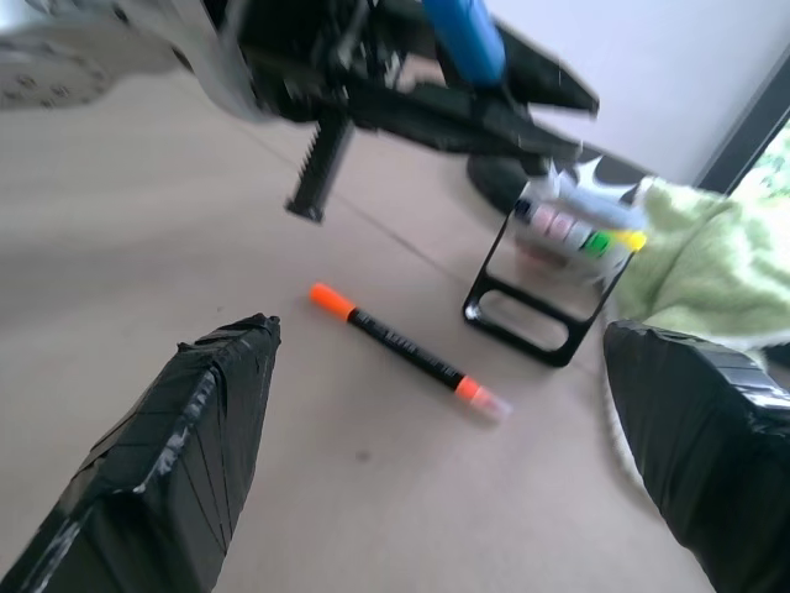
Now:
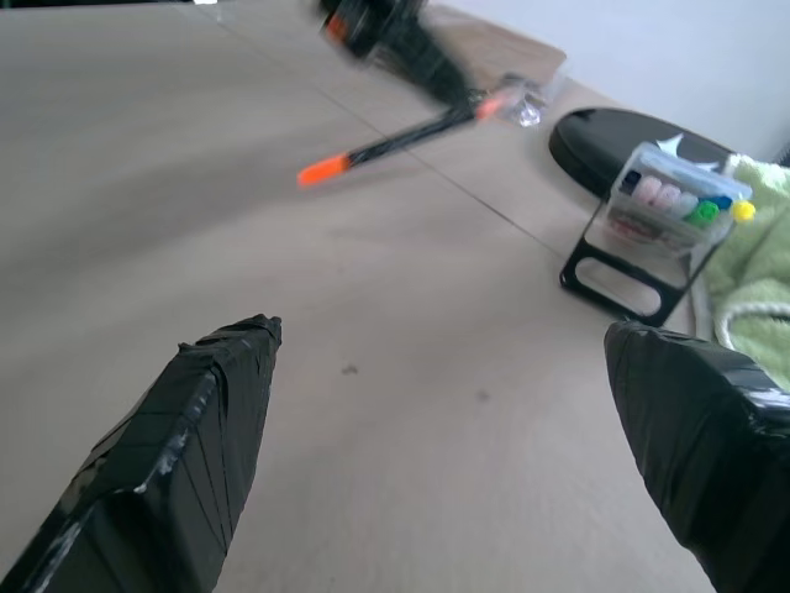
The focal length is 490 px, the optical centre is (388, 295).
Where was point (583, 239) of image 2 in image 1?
[483, 270]
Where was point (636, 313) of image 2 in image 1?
[543, 349]
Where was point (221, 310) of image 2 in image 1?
[62, 370]
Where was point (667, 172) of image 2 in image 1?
[561, 200]
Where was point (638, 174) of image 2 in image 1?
[529, 205]
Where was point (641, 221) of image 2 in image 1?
[545, 250]
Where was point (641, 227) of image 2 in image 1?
[543, 258]
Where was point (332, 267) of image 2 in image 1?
[206, 313]
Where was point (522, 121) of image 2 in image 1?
hidden
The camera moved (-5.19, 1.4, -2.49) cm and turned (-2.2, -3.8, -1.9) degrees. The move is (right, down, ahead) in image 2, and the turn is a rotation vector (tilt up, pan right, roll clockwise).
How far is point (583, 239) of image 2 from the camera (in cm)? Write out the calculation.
Match in image 1: (483, 270)
Lens distortion: small
Without the rotation = (483, 270) rotated by (2.2, 3.8, 1.9) degrees = (519, 254)
Parallax in x = 519 − 583 = -64 px
Pixels from centre = 519 − 388 = 131 px
Depth = (focal length × move right − pixels from centre × move ahead) / parallax = (490 × (-5.19) − 131 × (-2.49)) / (-64) = (-2543.1 − (-326.19)) / (-64) = -2216.91 / (-64) = 34.6 cm
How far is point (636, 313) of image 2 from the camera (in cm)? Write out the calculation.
Match in image 1: (543, 349)
Lens distortion: small
Without the rotation = (543, 349) rotated by (2.2, 3.8, 1.9) degrees = (577, 337)
Parallax in x = 577 − 636 = -59 px
Pixels from centre = 577 − 388 = 189 px
Depth = (focal length × move right − pixels from centre × move ahead) / parallax = (490 × (-5.19) − 189 × (-2.49)) / (-59) = (-2543.1 − (-470.61)) / (-59) = -2072.49 / (-59) = 35.1 cm
